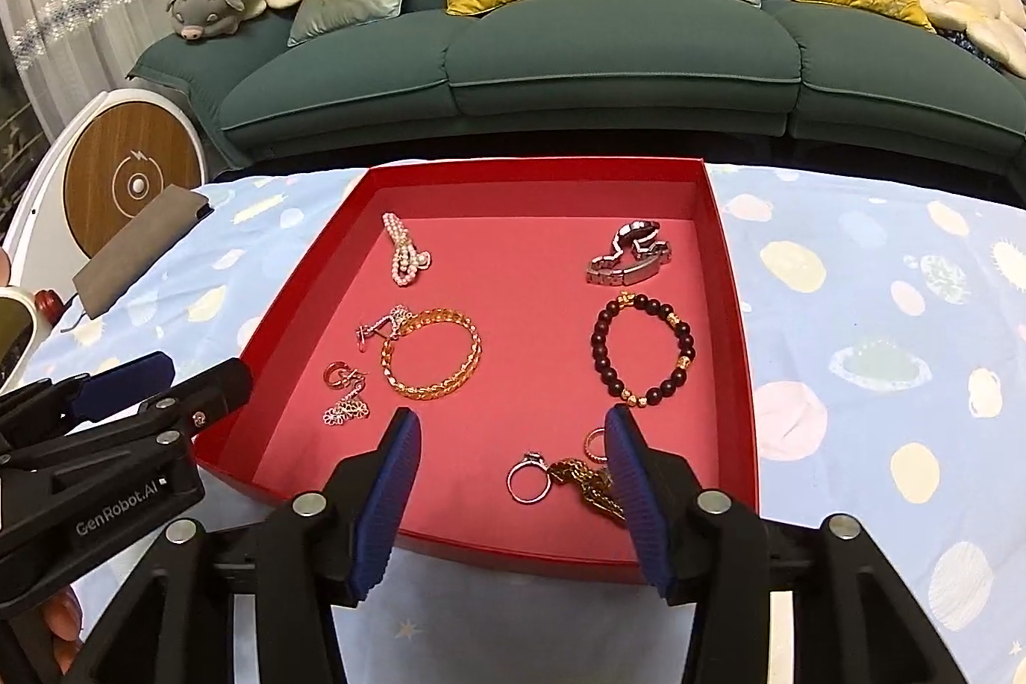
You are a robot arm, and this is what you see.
**Question:** If a reach ended at the metal watch instead of the flower earring, which way must the arm go to fix it, right or left?
**Answer:** left

**Question:** A puck slides from the flower earring horizontally toward the left border of the image. Will it go over the image's central vertical line?
**Answer:** no

**Question:** Ranked by vertical place in the image, with rank 1 nearest the top edge, which of the metal watch or the flower earring has the lower-numbered rank?
**Answer:** the metal watch

